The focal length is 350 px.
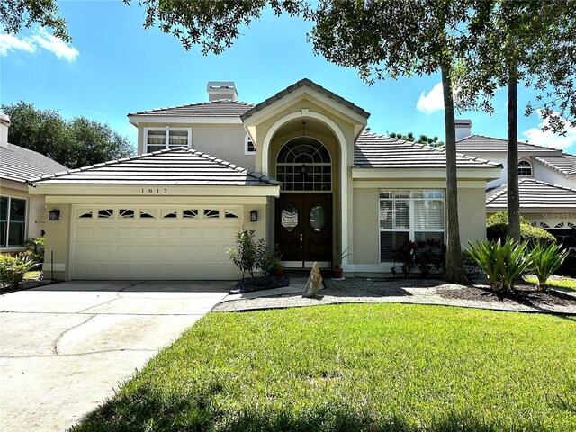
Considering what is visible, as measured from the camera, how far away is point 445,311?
23.4ft

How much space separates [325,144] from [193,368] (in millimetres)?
11138

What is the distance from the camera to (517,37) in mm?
5867

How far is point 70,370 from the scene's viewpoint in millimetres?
4246

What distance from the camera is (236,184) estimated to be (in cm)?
1123

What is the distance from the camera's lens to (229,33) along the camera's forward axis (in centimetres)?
570

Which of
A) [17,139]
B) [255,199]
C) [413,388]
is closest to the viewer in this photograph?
[413,388]

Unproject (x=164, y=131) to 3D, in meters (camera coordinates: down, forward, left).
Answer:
(-4.23, 17.73, 6.22)

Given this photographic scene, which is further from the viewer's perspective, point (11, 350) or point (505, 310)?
point (505, 310)

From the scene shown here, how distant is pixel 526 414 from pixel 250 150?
621 inches

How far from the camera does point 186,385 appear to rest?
12.1 ft

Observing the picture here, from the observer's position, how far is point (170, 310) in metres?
7.34

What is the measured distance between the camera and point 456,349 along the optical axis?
4809 millimetres

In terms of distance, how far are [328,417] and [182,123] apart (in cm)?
1673

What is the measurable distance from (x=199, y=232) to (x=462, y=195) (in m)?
9.21

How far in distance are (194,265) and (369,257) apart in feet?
19.6

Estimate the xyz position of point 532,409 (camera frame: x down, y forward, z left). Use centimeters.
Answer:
(178, 325, -225)

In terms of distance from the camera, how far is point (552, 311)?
7.27 metres

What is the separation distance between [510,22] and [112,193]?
10.9 meters

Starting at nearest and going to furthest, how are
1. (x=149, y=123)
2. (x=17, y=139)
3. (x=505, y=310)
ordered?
(x=505, y=310) → (x=149, y=123) → (x=17, y=139)

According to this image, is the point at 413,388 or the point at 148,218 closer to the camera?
the point at 413,388

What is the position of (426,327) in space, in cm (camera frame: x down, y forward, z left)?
(187, 593, -232)

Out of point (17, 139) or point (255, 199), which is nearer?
point (255, 199)
